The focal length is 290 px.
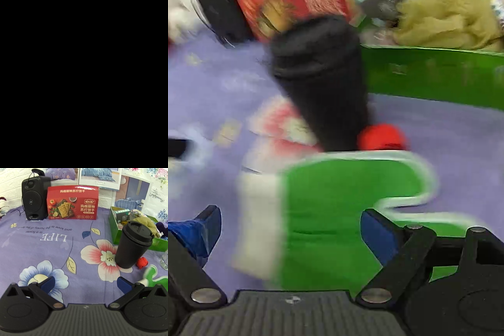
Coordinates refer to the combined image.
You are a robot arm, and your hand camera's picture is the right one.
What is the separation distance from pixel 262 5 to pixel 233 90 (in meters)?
0.190

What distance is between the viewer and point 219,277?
225mm

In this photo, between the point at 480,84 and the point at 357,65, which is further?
the point at 480,84

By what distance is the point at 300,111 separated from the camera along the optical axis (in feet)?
0.835

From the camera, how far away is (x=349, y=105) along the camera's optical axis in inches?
9.11

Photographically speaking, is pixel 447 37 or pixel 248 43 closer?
pixel 447 37

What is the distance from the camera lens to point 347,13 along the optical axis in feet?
1.435

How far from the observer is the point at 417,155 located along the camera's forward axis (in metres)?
0.262

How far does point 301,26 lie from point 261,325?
0.789 ft

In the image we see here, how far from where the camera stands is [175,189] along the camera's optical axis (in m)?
0.322

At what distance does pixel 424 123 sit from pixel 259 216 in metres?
0.186

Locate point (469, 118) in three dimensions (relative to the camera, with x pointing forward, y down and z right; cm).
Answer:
(27.3, -4.8, 13.8)

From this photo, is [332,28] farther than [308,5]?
No

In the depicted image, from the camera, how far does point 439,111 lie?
11.47 inches

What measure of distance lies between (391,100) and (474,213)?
16.7 cm

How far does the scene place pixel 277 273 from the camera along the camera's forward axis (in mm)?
217

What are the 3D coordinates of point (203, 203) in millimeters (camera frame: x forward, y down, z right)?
(291, 41, -142)
